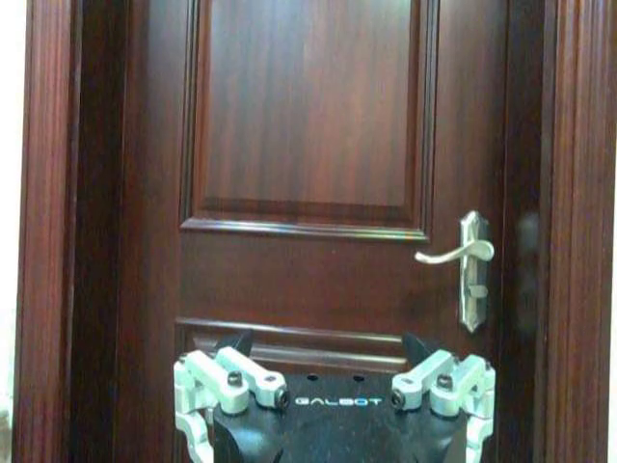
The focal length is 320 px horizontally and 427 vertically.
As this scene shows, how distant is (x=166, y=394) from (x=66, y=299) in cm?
20.9

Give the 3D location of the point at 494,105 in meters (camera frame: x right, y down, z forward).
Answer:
(0.305, -0.165, 0.525)

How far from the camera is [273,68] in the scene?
57.0cm

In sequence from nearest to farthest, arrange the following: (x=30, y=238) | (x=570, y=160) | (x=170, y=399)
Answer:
1. (x=570, y=160)
2. (x=30, y=238)
3. (x=170, y=399)

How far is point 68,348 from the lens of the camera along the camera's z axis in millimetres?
498

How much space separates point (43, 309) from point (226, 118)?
37.5 centimetres

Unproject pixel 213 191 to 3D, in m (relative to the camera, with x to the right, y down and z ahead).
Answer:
(-0.187, -0.061, 0.580)

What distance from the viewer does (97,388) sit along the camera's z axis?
1.807 ft

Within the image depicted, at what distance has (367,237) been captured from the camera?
0.55m

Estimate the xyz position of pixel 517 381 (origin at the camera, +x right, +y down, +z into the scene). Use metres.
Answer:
(0.308, 0.166, 0.469)

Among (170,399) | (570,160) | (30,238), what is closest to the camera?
(570,160)

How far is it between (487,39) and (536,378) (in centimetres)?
41.1

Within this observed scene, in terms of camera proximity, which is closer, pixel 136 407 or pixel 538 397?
pixel 538 397

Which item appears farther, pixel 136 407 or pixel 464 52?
pixel 136 407

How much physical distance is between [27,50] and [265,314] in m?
0.50

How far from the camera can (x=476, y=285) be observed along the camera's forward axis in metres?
0.51

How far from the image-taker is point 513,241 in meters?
0.49

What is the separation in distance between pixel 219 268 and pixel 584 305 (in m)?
0.56

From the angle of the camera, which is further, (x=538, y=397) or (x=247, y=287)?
(x=247, y=287)

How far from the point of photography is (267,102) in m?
0.57

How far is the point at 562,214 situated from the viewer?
0.41 m

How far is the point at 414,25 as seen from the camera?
0.54 m

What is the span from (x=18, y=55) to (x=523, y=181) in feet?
2.78
